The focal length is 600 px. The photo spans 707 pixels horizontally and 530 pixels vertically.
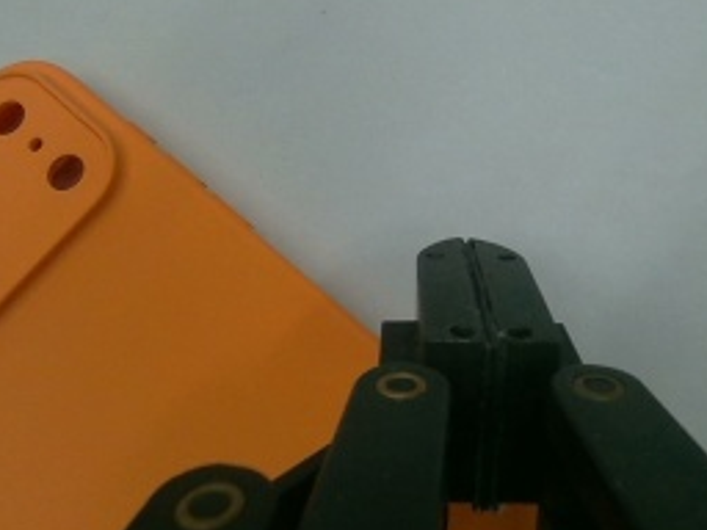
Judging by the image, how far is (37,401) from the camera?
0.342 feet

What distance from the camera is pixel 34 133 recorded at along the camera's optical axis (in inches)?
5.12

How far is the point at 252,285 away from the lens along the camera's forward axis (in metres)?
0.115

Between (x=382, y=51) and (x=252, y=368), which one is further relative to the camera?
(x=382, y=51)

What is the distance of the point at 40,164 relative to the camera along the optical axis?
12.8 cm

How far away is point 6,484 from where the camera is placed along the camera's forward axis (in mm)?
100

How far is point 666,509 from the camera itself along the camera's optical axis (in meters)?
0.048

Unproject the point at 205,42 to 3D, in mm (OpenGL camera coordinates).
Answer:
(-34, 52, -143)

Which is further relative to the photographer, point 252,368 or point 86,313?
point 86,313

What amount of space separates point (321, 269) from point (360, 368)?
0.035 meters

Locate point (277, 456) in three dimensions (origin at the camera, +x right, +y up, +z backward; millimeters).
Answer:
(-11, -29, -92)

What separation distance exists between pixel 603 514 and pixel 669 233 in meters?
0.076

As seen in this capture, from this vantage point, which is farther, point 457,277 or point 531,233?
point 531,233

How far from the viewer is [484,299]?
0.270ft

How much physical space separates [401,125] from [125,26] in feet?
0.242

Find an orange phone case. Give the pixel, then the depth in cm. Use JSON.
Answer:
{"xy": [64, 379], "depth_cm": 10.8}

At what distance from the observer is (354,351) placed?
3.73 inches

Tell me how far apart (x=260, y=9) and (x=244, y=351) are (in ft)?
0.282
